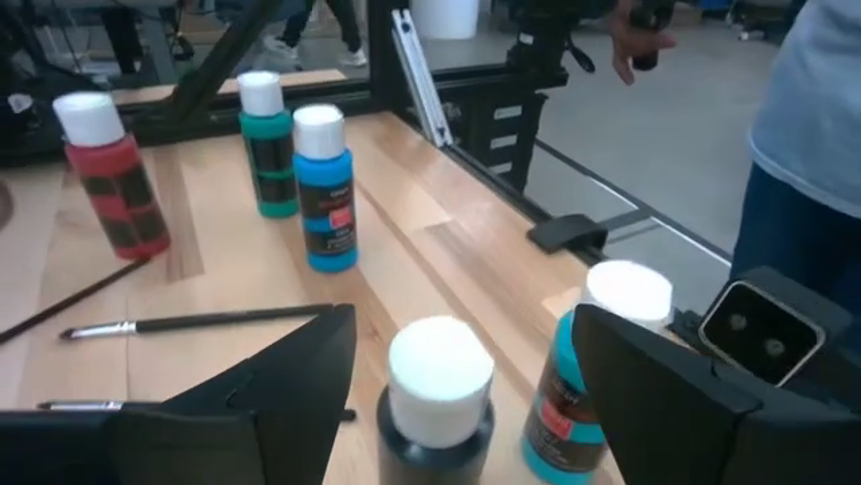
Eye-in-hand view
Question: How far are you from the teal bottle near (560,391)? Measure from the fingertips. Measure in cm. A rough figure will do. Write numbers in words.
Answer: seven centimetres

